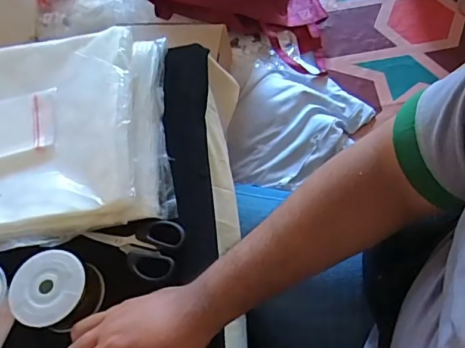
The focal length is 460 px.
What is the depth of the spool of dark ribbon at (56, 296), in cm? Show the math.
Endpoints: (8, 290), (105, 290)
True size ≈ 9.3 cm
Size in the image = 105 - 8 = 97 px
Distance = focal length * true size / size in the image = 460 * 9.3 / 97 = 44.1 cm
